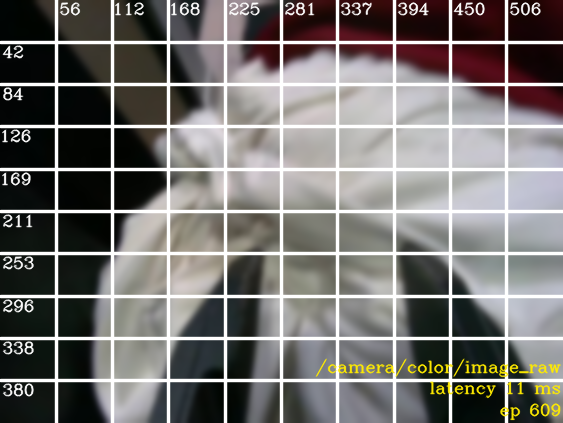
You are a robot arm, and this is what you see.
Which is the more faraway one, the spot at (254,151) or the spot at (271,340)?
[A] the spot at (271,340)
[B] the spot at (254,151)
B
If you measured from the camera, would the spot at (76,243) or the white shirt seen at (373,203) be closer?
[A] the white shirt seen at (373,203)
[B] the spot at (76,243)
A
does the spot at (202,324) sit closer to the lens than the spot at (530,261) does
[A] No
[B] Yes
B
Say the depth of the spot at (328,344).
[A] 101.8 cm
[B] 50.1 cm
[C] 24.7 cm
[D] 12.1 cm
D
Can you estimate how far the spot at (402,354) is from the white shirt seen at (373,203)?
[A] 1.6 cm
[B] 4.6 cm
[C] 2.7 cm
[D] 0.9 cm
B
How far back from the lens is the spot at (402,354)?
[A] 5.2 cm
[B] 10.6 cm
B
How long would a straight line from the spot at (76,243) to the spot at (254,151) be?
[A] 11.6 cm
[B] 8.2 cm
A
